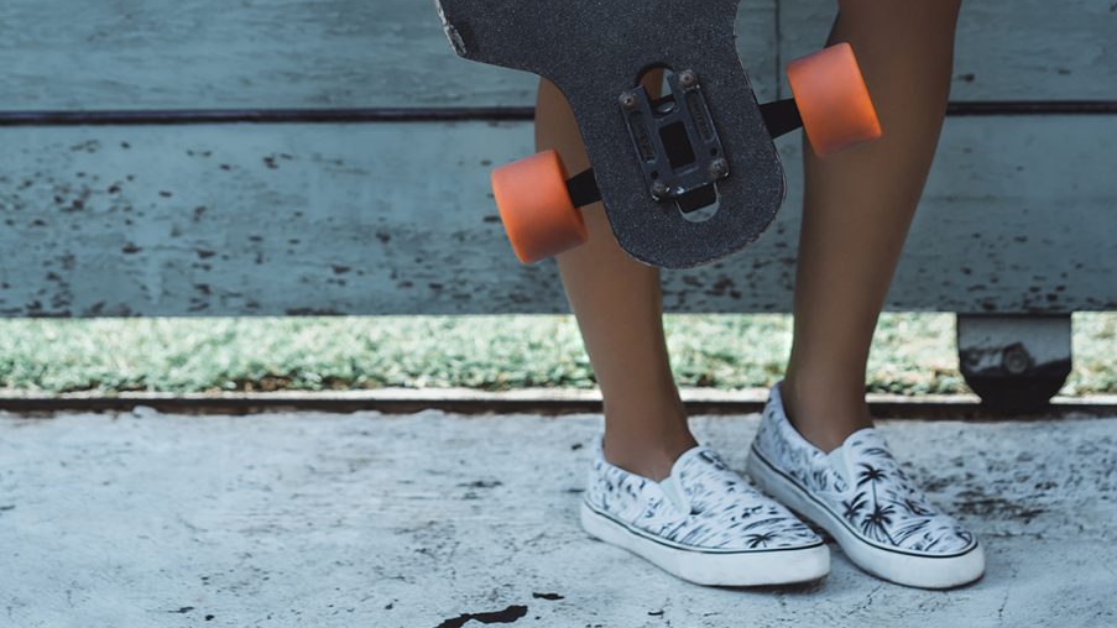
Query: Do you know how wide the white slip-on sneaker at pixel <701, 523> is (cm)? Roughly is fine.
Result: 11 centimeters
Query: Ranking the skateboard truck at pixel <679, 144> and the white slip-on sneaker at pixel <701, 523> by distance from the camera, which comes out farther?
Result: the white slip-on sneaker
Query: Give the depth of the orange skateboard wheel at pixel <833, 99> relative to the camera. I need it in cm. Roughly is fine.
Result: 129 centimeters
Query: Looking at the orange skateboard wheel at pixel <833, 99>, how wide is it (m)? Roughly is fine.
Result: 0.05 meters
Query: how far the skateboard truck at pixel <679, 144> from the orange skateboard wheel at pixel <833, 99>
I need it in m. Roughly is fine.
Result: 0.11 meters
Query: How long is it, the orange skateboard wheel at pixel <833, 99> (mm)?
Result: 71 millimeters
